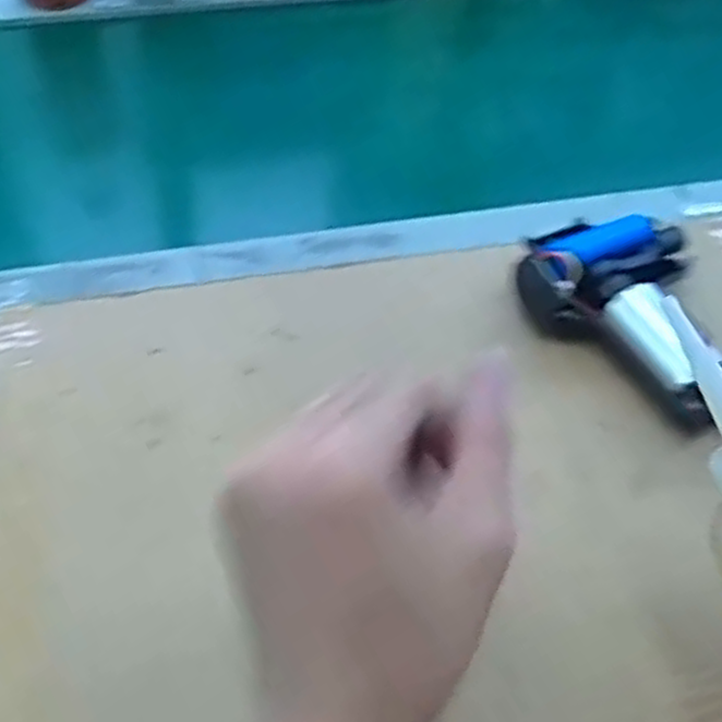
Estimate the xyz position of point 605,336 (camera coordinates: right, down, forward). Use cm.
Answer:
(13.1, -1.7, 45.6)

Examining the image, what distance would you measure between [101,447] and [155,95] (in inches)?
19.29

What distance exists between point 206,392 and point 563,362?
0.195 metres

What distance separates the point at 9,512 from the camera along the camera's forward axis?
14.82 inches

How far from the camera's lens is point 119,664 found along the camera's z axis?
0.342 m

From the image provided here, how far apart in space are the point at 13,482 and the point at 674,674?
1.015 ft

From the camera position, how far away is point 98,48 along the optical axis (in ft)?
2.324

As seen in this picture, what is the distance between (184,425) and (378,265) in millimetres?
160

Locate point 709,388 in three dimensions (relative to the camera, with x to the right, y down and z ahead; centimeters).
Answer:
(12.0, 0.7, 29.8)

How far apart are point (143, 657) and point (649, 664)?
0.218m

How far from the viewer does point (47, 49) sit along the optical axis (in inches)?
27.14

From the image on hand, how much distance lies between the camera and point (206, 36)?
2.408 feet

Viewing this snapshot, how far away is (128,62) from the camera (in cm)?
73.1

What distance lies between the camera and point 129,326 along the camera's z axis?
448 mm

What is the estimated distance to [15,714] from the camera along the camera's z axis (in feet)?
1.080

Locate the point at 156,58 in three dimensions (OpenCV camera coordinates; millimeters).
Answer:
(-198, -293, 737)

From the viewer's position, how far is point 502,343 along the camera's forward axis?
458 millimetres

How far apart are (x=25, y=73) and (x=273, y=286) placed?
403 mm
